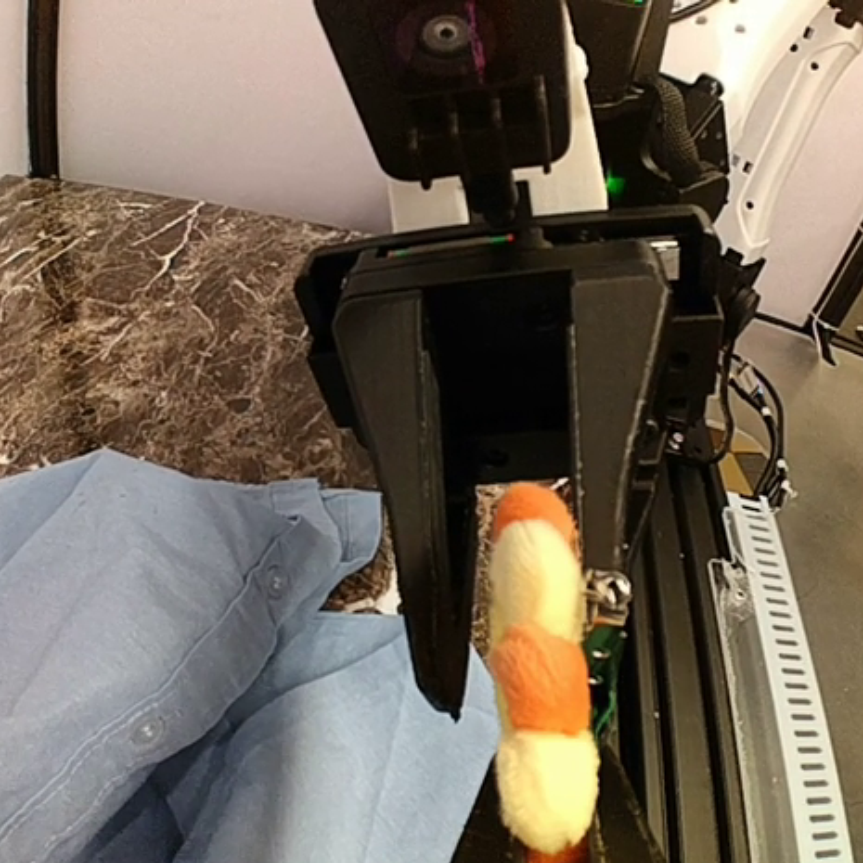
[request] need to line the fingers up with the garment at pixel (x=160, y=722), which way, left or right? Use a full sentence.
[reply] With the gripper as reference, the garment sits to the left.
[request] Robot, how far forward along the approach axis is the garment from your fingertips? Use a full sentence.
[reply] The fingertips would draw even with the garment after a forward move of 5.1 cm.
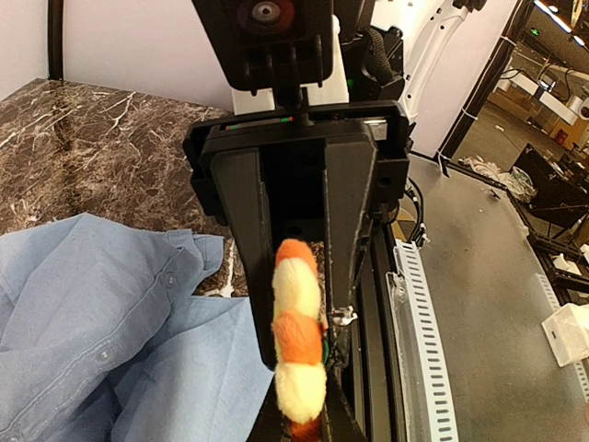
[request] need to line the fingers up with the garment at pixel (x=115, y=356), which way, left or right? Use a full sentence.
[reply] With the gripper as reference, the garment sits to the left.
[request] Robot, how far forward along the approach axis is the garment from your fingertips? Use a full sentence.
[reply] The fingertips would draw even with the garment after a forward move of 5.4 cm.
